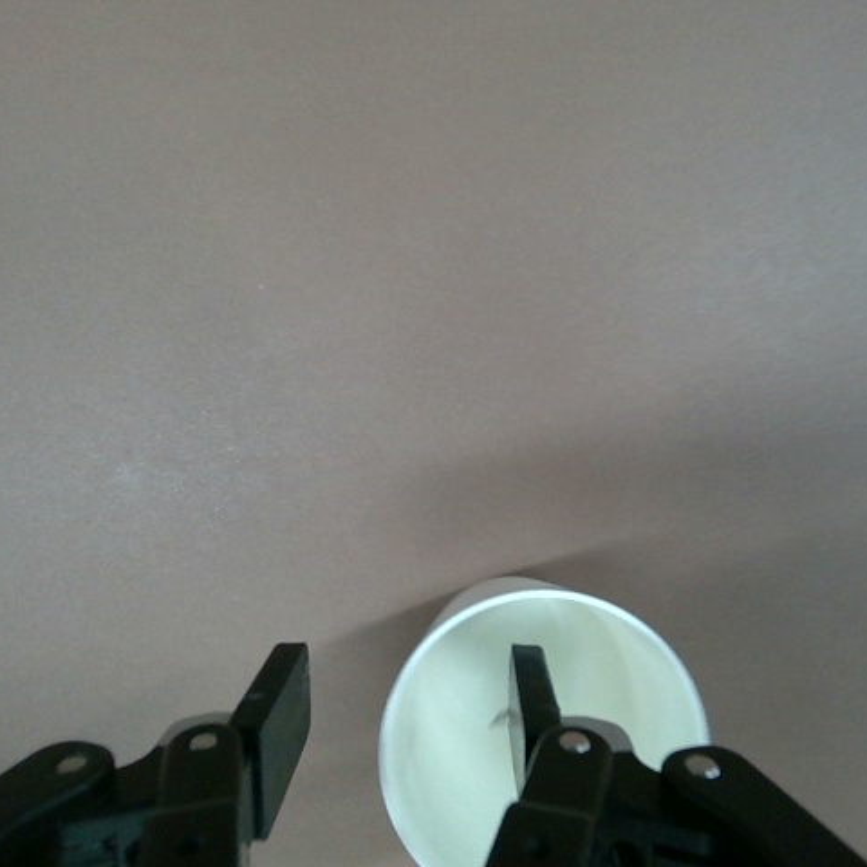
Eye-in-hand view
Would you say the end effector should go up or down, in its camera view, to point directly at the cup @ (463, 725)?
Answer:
down
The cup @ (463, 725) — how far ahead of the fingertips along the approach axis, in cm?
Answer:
6.8
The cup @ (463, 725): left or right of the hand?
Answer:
right
